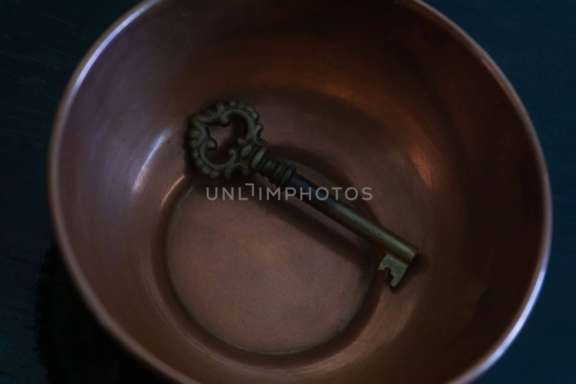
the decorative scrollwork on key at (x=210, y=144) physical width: 2 centimetres
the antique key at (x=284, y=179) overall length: 7 centimetres
